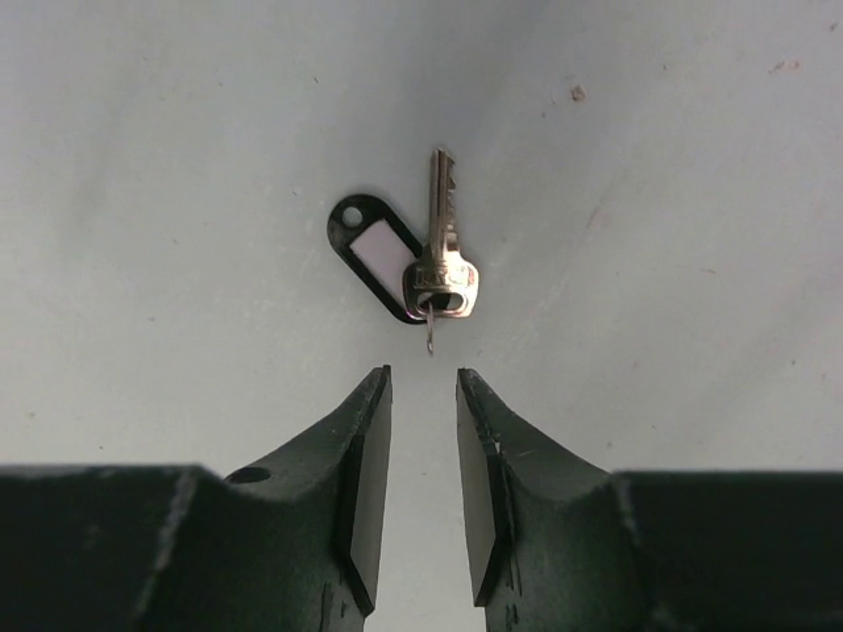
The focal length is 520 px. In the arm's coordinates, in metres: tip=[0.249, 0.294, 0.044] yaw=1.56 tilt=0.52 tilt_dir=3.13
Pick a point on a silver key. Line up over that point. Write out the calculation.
Silver key: pixel (440, 256)
Spot straight below the gripper: (424, 336)
Error right in the picture ≈ 0.005 m
Error up in the picture ≈ 0.029 m
Picture right, in the arm's axes = (cos(yaw), sin(yaw)) = (cos(1.56), sin(1.56)) = (0.011, 1.000)
Picture up, in the arm's axes = (-sin(yaw), cos(yaw)) = (-1.000, 0.011)
Move = error right × picture right + error up × picture up = 0.005 × (0.011, 1.000) + 0.029 × (-1.000, 0.011) = (-0.029, 0.005) m
New position = tip + move = (0.249, 0.294) + (-0.029, 0.005) = (0.220, 0.299) m
Distance to move = √((-0.029)² + 0.005²) = 0.029 m
Lined up before the move (within 0.02 m)? 0.029 ≥ 0.02, so no
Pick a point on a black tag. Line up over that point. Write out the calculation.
Black tag: pixel (381, 256)
Spot straight below the gripper: (424, 336)
Error right in the picture ≈ -0.013 m
Error up in the picture ≈ 0.029 m
Picture right, in the arm's axes = (cos(yaw), sin(yaw)) = (cos(1.56), sin(1.56)) = (0.011, 1.000)
Picture up, in the arm's axes = (-sin(yaw), cos(yaw)) = (-1.000, 0.011)
Move = error right × picture right + error up × picture up = -0.013 × (0.011, 1.000) + 0.029 × (-1.000, 0.011) = (-0.029, -0.013) m
New position = tip + move = (0.249, 0.294) + (-0.029, -0.013) = (0.220, 0.281) m
Distance to move = √((-0.029)² + (-0.013)²) = 0.032 m
Lined up before the move (within 0.02 m)? 0.032 ≥ 0.02, so no
